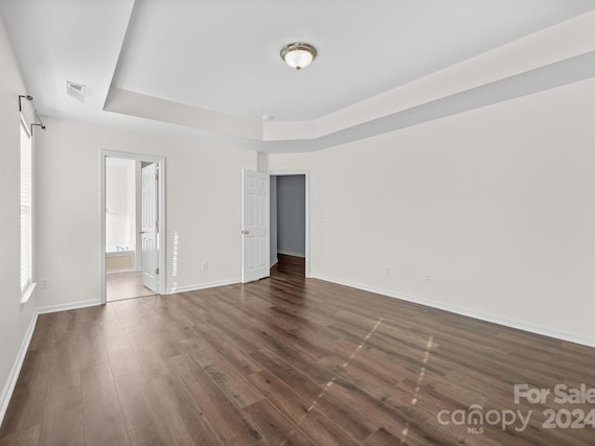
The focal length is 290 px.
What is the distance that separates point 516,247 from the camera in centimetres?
346

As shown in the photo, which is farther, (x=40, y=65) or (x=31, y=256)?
(x=31, y=256)

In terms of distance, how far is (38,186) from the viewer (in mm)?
3684

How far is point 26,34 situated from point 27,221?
216 cm

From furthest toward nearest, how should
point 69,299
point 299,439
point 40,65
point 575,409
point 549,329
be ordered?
point 69,299 → point 549,329 → point 40,65 → point 575,409 → point 299,439

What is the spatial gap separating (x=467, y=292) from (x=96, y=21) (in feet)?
15.3

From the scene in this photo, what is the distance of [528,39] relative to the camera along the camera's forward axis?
9.05 feet

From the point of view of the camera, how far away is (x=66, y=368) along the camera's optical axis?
241 centimetres

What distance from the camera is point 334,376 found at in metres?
2.35

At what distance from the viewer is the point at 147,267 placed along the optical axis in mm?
5135

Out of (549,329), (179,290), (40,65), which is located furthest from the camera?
(179,290)

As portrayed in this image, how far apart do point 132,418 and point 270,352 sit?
1.20 m

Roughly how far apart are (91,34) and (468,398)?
386cm

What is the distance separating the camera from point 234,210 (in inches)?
218

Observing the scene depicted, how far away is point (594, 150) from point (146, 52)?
452 cm

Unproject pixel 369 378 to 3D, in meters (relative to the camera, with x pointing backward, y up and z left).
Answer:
(-2.33, -1.22, -0.56)

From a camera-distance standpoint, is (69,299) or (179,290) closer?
(69,299)

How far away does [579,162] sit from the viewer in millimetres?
3060

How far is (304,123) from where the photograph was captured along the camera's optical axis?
16.7 ft

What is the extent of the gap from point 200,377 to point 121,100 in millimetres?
3419

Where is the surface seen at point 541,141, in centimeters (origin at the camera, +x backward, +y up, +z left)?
(-328, 88, -263)

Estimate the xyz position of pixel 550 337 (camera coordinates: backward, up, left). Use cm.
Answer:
(-317, -120, -264)

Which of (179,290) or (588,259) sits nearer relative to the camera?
(588,259)
